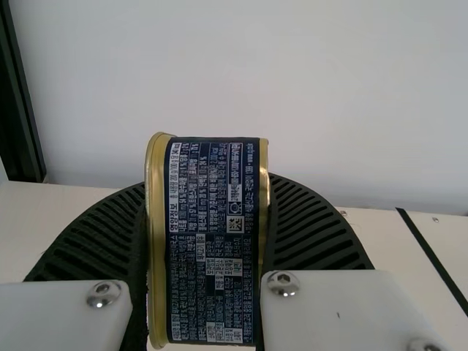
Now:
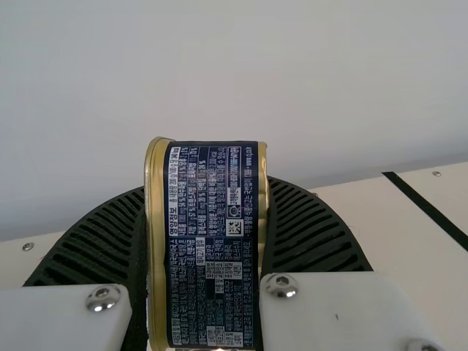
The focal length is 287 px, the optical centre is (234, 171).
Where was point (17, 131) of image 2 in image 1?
[134, 106]
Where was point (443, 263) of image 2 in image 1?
[431, 291]
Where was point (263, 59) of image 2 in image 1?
[345, 102]
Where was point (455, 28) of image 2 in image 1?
out of view
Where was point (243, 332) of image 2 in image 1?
moved
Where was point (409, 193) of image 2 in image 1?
[414, 231]
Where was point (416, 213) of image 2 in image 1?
[417, 248]
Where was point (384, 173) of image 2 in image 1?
[397, 208]
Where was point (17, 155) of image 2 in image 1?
[123, 124]
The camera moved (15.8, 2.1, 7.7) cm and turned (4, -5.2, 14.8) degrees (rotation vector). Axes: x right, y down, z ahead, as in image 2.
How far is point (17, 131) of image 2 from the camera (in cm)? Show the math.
Match in image 1: (134, 106)
Lens distortion: small
Corrected for the turn = (134, 106) rotated by (-4, 5.2, -14.8) degrees = (153, 151)
Disparity in x = 153 - 17 = 136 px
Pixels from centre = 153 - 234 = -81 px
Depth = (focal length · move right - pixels from centre · move ahead) / disparity = (287 · 15.8 - (-81) · 7.7) / 136 = (4534.6 - (-623.7)) / 136 = 5158.3 / 136 = 37.9 cm
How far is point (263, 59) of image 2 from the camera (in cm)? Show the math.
Match in image 1: (345, 102)
Lens distortion: small
Corrected for the turn = (345, 102) rotated by (-4, 5.2, -14.8) degrees = (354, 91)
Disparity in x = 354 - 263 = 91 px
Pixels from centre = 354 - 234 = 120 px
Depth = (focal length · move right - pixels from centre · move ahead) / disparity = (287 · 15.8 - 120 · 7.7) / 91 = (4534.6 - 924) / 91 = 3610.6 / 91 = 39.7 cm
